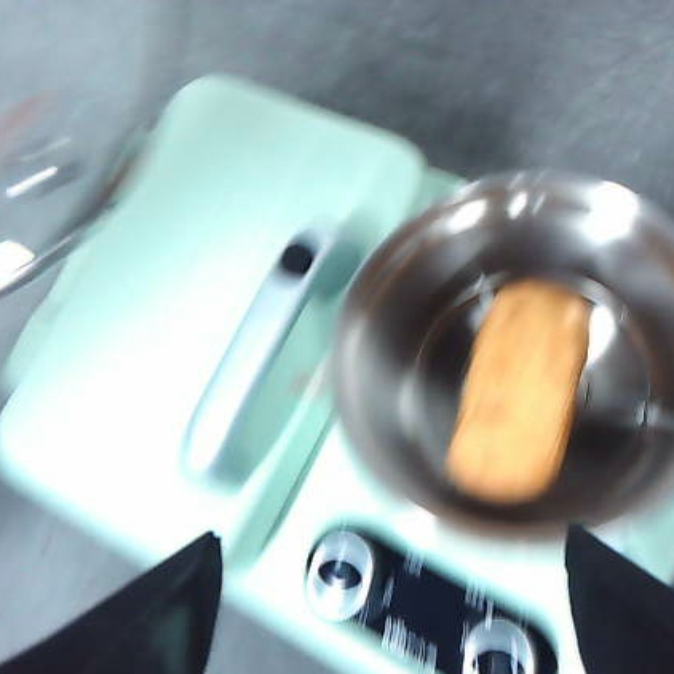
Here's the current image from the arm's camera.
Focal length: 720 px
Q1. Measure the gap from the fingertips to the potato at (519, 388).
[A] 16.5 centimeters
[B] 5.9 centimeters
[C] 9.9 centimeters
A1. A

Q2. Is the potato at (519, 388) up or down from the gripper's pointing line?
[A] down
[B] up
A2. A

